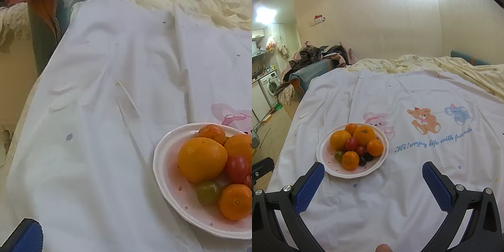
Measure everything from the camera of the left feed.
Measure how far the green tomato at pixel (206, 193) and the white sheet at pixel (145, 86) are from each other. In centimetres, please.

Around 24.0 centimetres.

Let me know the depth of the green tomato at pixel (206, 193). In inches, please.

Depth: 11.4 inches.

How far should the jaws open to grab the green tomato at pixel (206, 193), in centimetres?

3.1 centimetres, roughly.

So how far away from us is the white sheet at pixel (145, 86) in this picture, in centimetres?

Looks like 44.4 centimetres.

